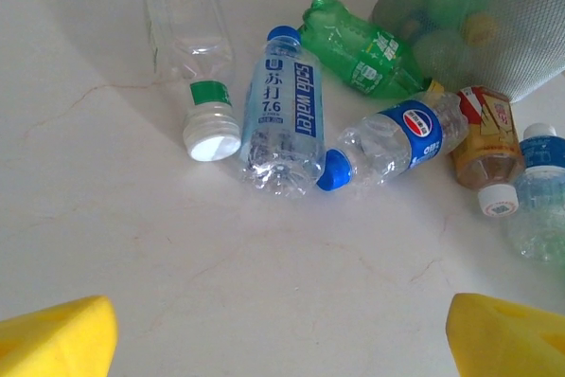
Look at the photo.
vertical gripper-frame offset to the green bottle located at <360, 44>?
A) 3.2 centimeters down B) 3.2 centimeters up
Answer: B
Does reaching the blue-labelled bottle located at <544, 195> mean moving the hand left or right?
A) right B) left
Answer: A
Distance from the end of the fingers to the brown tea bottle located at <487, 138>, please.
A) 16.9 centimeters B) 32.1 centimeters
Answer: B
Along the gripper's pointing direction, how far is the fingertip plane from the Pepsi bottle located at <397, 143>?
A) 20.6 centimeters B) 42.8 centimeters C) 184.4 centimeters D) 88.8 centimeters
Answer: A
